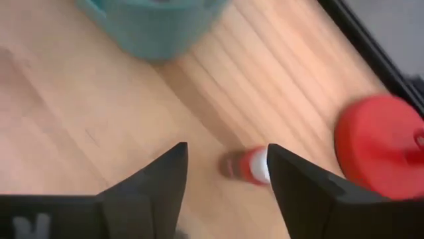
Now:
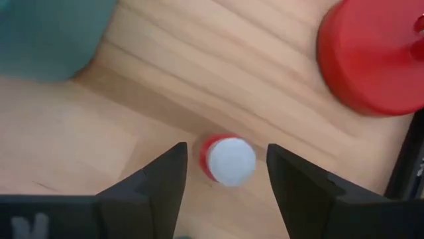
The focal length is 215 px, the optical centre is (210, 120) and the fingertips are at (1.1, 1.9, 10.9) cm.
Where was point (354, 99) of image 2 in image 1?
[357, 176]
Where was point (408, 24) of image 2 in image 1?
[409, 132]
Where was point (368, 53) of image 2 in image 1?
[376, 143]
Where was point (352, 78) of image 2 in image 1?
[359, 158]
